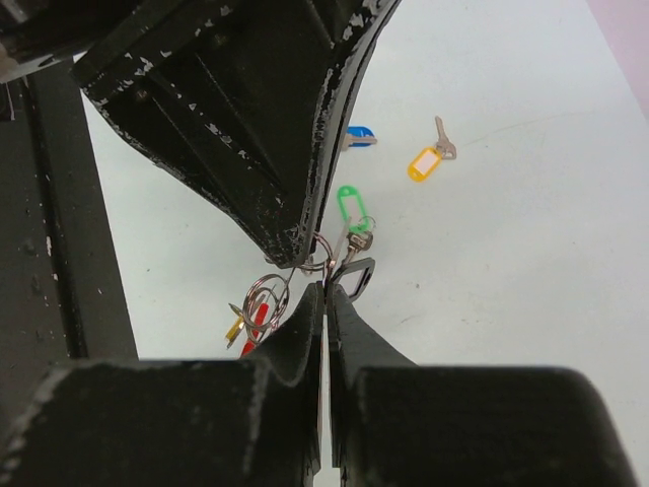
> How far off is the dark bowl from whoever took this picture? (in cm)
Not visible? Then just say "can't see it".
can't see it
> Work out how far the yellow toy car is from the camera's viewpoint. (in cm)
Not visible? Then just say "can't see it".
can't see it
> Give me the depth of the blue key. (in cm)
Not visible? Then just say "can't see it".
40.2 centimetres
